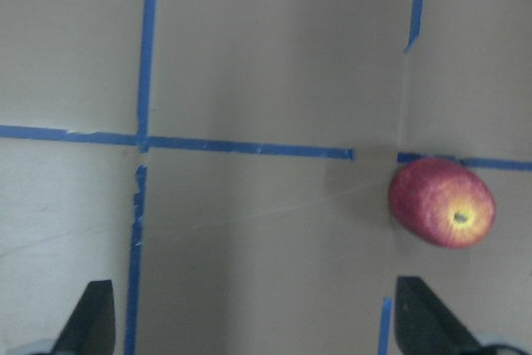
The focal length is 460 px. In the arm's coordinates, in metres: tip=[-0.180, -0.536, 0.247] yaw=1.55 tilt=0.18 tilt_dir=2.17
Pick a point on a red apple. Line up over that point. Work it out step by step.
Red apple: at (439, 199)
Where the gripper would land: (191, 185)
Error right in the picture ≈ 0.198 m
Error up in the picture ≈ -0.011 m
Picture right, in the arm's axes = (cos(yaw), sin(yaw)) = (cos(1.55), sin(1.55)) = (0.021, 1.000)
Picture up, in the arm's axes = (-sin(yaw), cos(yaw)) = (-1.000, 0.021)
Move = error right · picture right + error up · picture up = 0.198 · (0.021, 1.000) + (-0.011) · (-1.000, 0.021) = (0.015, 0.198) m
Target = tip + move = (-0.180, -0.536) + (0.015, 0.198) = (-0.165, -0.338) m
Length of the move = √(0.015² + 0.198²) = 0.199 m
Lined up before the move (within 0.02 m)? 0.199 ≥ 0.02, so no
